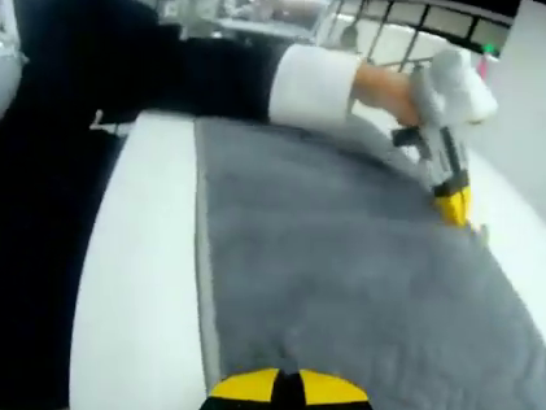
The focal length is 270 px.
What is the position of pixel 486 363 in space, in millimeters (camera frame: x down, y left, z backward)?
(111, -161, -132)

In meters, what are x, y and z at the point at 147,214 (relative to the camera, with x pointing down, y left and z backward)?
(0.004, 0.085, -0.174)

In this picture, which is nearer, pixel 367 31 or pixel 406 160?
pixel 406 160

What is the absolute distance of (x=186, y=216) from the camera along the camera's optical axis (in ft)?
0.595

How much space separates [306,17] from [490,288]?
30.81 inches

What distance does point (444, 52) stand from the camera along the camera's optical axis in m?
0.199

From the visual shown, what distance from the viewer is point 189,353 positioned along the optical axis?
10.9 cm

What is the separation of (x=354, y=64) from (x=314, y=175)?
0.154 m

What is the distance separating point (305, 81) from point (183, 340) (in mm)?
288

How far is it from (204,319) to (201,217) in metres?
0.077

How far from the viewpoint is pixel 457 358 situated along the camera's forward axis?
134 millimetres

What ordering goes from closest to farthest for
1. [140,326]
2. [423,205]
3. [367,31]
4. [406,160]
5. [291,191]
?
[140,326] → [291,191] → [423,205] → [406,160] → [367,31]

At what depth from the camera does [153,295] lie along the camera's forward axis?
0.129 meters

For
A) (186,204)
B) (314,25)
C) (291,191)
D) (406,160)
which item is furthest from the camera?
(314,25)

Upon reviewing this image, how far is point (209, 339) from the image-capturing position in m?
0.117

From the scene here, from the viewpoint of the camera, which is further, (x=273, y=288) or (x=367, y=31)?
(x=367, y=31)

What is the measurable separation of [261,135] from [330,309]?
0.225 meters

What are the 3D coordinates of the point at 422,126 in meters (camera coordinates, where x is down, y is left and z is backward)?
(-0.091, -0.160, -0.261)

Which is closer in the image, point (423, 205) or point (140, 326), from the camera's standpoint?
point (140, 326)

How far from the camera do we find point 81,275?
0.406 feet

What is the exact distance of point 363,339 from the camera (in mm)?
136

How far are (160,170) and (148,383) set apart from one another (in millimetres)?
168

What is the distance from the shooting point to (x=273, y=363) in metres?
0.114
